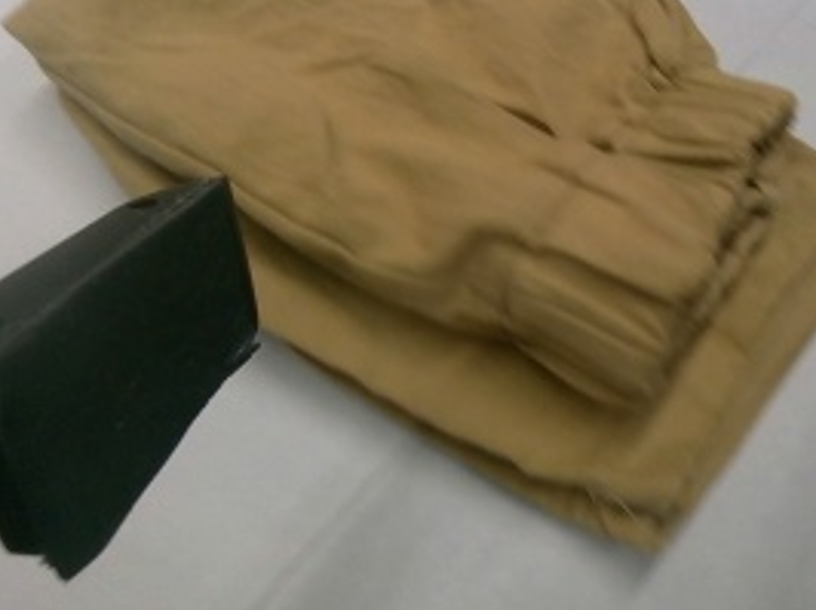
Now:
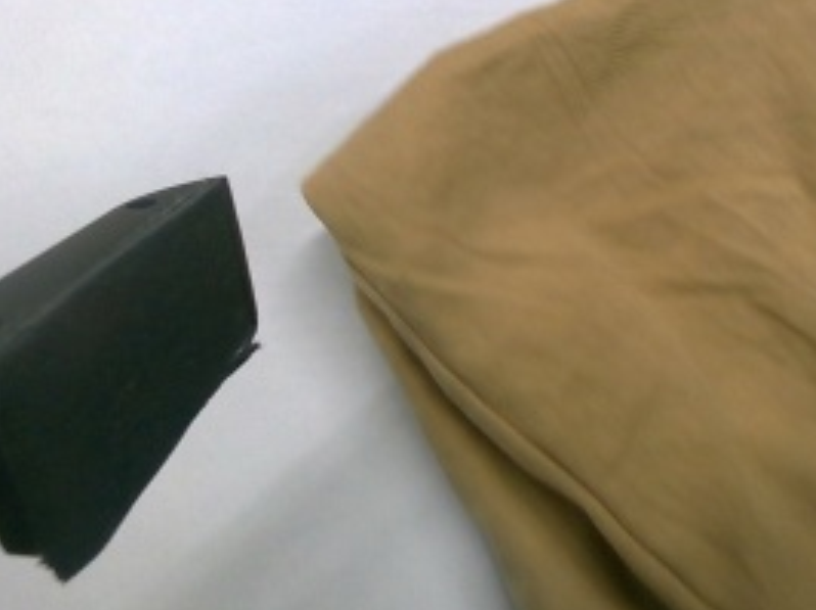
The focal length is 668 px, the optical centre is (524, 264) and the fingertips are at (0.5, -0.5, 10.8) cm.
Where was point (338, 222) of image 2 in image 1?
[30, 37]
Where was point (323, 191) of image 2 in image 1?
[17, 18]
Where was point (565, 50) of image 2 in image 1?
out of view
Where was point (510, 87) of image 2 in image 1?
out of view
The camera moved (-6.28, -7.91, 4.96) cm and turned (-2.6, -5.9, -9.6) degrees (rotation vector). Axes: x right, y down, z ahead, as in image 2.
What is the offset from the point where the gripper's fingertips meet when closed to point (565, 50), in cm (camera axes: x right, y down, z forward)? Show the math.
Match in image 1: out of view, so can't triangulate
Depth ≈ 18.1 cm
Right of the camera = (x − centre x) × depth / focal length = (565 − 524) × 18.1 / 668 = 1.1 cm
Down from the camera = (y − centre y) × depth / focal length = (50 − 264) × 18.1 / 668 = -5.8 cm
From the fingertips = (right, down, depth) − fingertips = (1.1, -5.8, 18.1) − (0.5, -0.5, 10.8) = (0.6, -5.3, 7.3) cm
Would the fingertips close on that exact spot? no
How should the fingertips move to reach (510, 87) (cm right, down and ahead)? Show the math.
Match in image 1: out of view, so can't triangulate
Depth ≈ 17.5 cm
Right of the camera = (x − centre x) × depth / focal length = (510 − 524) × 17.5 / 668 = -0.4 cm
Down from the camera = (y − centre y) × depth / focal length = (87 − 264) × 17.5 / 668 = -4.6 cm
From the fingertips = (right, down, depth) − fingertips = (-0.4, -4.6, 17.5) − (0.5, -0.5, 10.8) = (-0.9, -4.1, 6.7) cm
Would the fingertips close on that exact spot? no
